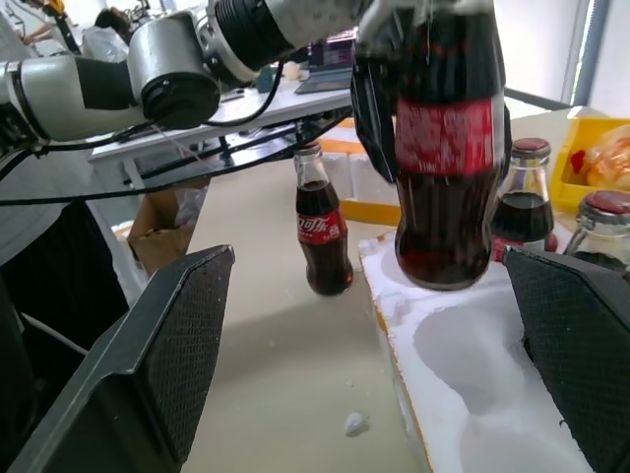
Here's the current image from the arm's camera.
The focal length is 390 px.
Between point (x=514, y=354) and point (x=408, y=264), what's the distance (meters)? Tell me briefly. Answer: In the real scene, point (x=514, y=354) and point (x=408, y=264) are separated by 0.111m, point to point.
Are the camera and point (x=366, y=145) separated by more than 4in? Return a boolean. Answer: true
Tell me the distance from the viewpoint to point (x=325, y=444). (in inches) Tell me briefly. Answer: Point (x=325, y=444) lies at roughly 12.2in from the camera.
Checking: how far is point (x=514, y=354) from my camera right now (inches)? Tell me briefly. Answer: The range from the camera to point (x=514, y=354) is 10.5in.
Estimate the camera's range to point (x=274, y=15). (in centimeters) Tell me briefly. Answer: Point (x=274, y=15) appears at a camera distance of 25.7cm.
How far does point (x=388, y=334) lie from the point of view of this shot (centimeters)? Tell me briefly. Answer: Point (x=388, y=334) lies at roughly 28.2cm from the camera.
